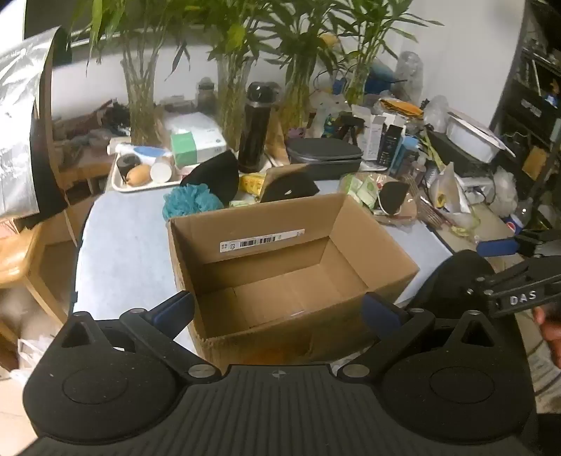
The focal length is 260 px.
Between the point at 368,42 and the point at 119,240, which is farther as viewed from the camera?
the point at 368,42

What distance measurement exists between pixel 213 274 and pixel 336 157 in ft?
1.540

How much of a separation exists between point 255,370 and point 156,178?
60.4 cm

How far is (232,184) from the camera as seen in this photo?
548 mm

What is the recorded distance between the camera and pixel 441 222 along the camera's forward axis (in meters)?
0.663

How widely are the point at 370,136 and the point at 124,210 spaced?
760 millimetres

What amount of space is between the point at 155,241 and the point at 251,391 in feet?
1.568

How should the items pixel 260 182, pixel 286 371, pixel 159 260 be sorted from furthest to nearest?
pixel 260 182 > pixel 159 260 > pixel 286 371

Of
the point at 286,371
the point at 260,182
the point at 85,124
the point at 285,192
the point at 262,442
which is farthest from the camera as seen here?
the point at 85,124

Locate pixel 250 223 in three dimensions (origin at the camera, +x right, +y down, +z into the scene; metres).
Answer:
(-0.036, -0.013, 0.338)

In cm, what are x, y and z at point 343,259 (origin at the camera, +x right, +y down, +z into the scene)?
(10.7, 4.3, 41.9)

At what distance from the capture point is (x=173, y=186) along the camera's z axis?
596 millimetres

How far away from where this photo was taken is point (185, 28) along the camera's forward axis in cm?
49.5

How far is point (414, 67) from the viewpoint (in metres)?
1.151

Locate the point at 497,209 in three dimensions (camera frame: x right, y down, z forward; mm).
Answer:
(933, -100, 808)

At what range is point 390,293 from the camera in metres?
0.303

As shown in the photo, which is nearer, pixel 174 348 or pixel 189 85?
pixel 174 348

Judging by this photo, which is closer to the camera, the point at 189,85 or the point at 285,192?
the point at 285,192

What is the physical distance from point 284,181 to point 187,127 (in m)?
0.369

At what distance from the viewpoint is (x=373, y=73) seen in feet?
3.590

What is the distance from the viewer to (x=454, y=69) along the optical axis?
98.7 cm

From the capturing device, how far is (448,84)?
1069mm

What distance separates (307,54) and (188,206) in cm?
59.7
